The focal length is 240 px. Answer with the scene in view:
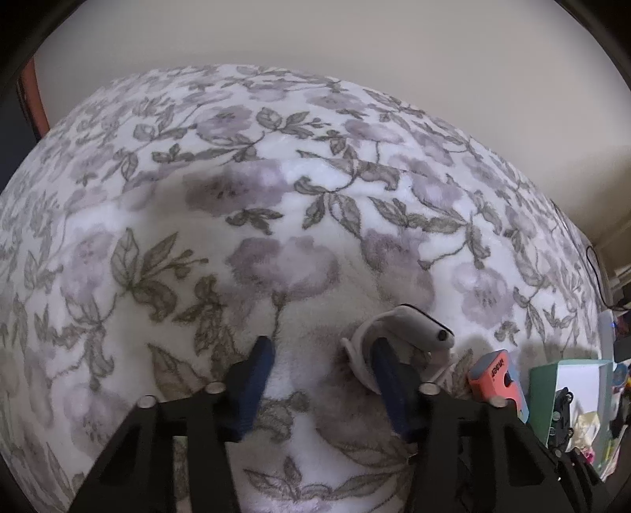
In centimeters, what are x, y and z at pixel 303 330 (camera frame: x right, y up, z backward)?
(-0.9, -2.8, -12.8)

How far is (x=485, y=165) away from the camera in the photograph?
24.5 centimetres

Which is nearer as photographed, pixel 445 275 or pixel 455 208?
pixel 445 275

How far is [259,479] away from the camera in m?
0.091

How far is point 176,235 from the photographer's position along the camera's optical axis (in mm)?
137

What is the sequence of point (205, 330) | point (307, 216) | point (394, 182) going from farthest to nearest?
point (394, 182), point (307, 216), point (205, 330)

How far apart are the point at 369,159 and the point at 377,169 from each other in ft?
0.060

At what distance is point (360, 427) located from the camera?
0.111m

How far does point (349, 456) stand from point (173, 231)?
0.565 ft

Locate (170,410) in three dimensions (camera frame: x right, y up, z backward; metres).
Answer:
(-0.052, -0.046, -0.064)

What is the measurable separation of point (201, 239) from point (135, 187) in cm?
9.3

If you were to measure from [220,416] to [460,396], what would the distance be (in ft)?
0.467

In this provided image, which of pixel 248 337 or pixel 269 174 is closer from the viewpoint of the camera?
pixel 248 337

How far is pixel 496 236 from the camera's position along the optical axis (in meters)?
0.187

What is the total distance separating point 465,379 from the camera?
0.428 feet

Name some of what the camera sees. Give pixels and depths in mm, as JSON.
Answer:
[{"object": "white smartwatch", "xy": [402, 332], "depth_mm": 125}, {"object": "floral blanket", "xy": [276, 197], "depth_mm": 159}]

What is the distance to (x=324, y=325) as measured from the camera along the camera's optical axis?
0.131m

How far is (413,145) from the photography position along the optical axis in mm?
221
